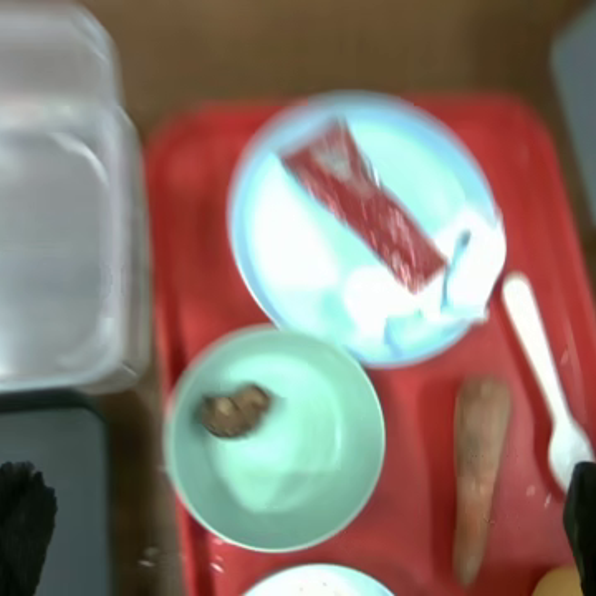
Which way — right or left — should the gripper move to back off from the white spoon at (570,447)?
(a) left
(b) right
a
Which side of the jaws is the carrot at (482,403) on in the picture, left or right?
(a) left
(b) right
b
